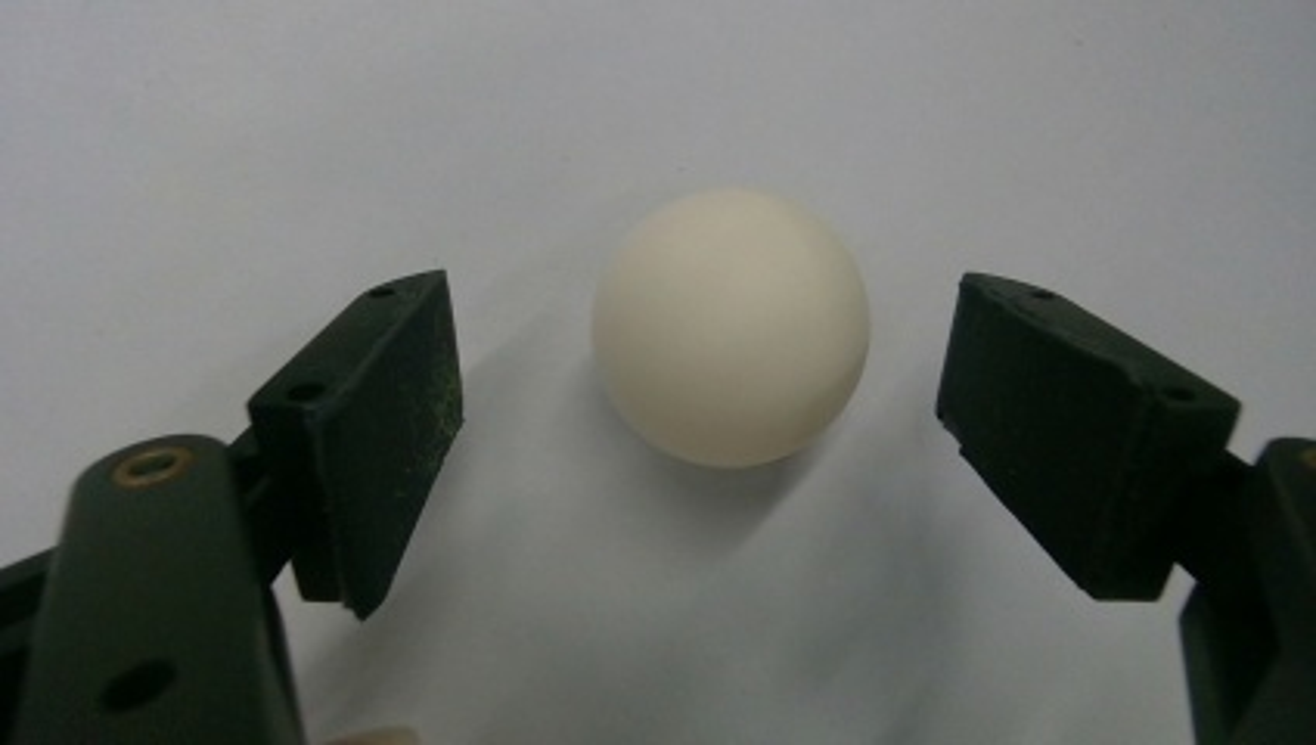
Wider than 0.016 m? I mean the ball. (Y/N)
=> Y
